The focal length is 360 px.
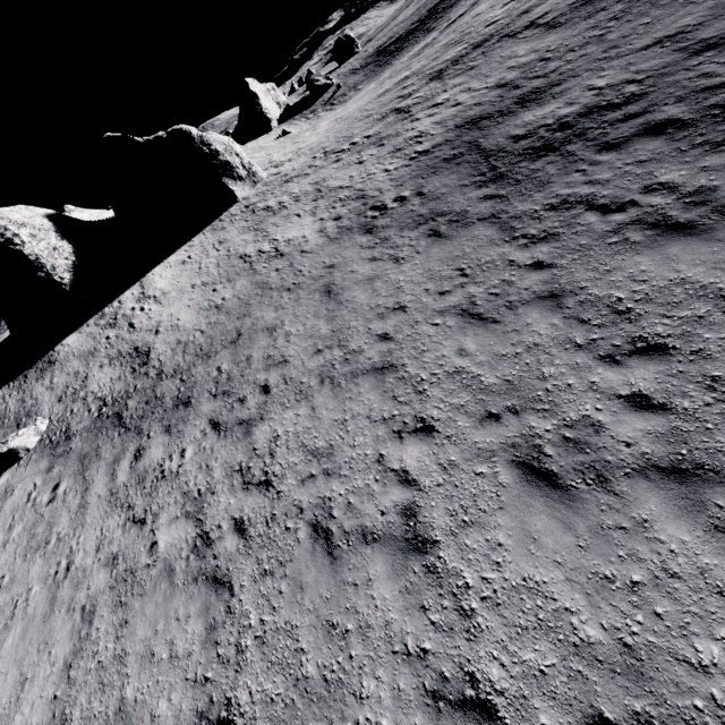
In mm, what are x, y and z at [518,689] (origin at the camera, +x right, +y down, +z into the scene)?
(1885, 3955, 4387)

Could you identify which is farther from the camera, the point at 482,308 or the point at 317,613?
the point at 482,308

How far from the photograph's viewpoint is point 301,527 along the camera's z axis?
7.44m

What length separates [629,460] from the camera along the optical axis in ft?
17.2

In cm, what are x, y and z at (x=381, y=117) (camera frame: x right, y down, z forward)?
(123, -1608, 2377)

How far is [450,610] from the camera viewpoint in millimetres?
5242

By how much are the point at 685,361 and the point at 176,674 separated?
10305mm

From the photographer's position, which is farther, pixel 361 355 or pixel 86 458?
pixel 86 458

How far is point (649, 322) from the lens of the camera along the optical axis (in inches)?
249

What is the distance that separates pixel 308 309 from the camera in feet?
42.3

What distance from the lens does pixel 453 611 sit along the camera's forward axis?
5.21m

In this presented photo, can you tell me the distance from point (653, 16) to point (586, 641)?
1898cm

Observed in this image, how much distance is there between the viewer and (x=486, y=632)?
4875 mm

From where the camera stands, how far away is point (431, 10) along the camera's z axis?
2064 inches

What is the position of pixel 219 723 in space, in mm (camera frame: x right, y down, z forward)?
(-2302, 5797, 5824)

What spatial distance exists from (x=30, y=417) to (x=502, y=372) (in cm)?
2123

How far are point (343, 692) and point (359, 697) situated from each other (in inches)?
10.7

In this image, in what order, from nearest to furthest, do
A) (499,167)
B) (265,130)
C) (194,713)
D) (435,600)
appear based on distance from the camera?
(435,600) < (194,713) < (499,167) < (265,130)

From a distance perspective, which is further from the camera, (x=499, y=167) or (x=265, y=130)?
(x=265, y=130)

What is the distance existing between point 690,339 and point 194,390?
13615mm

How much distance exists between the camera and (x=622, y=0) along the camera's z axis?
14.6m

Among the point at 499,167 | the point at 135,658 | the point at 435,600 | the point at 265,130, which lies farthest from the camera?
the point at 265,130

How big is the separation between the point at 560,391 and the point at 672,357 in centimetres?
169
